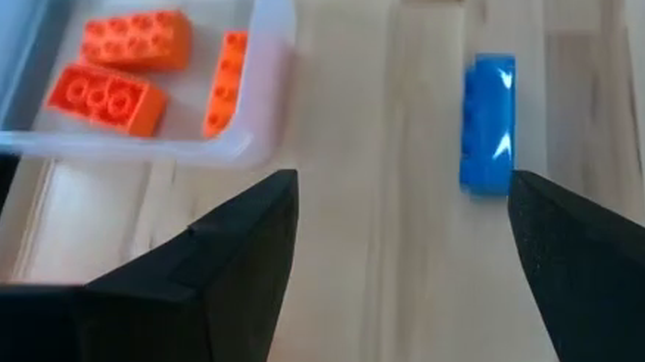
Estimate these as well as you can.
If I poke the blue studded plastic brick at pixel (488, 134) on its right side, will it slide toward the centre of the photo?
yes
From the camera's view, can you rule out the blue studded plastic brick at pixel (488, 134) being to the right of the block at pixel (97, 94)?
no
